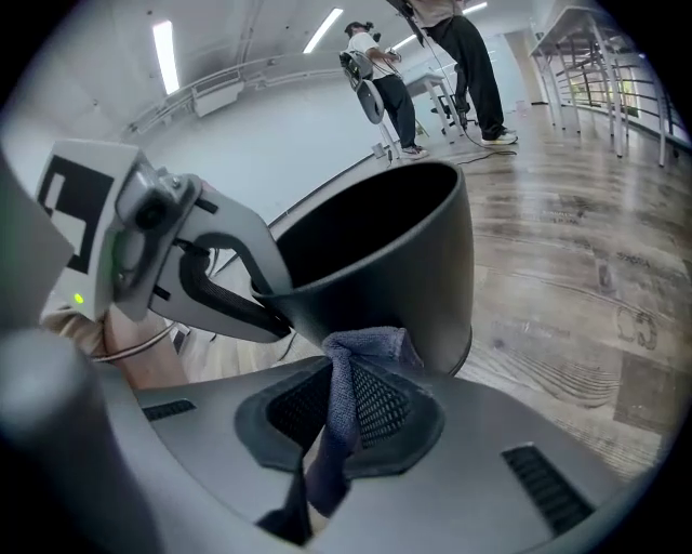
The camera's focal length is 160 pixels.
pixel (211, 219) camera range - 8 cm
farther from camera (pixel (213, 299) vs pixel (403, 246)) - pixel (213, 299)
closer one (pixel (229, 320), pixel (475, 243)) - pixel (229, 320)
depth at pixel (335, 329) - 11 cm
